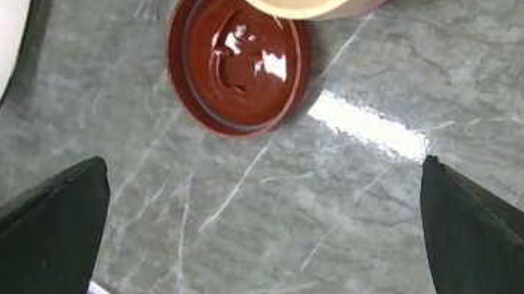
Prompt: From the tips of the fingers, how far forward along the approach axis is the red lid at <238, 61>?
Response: 0.210 metres from the fingertips.

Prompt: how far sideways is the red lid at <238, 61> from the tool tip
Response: About 0.027 metres to the left, I think.

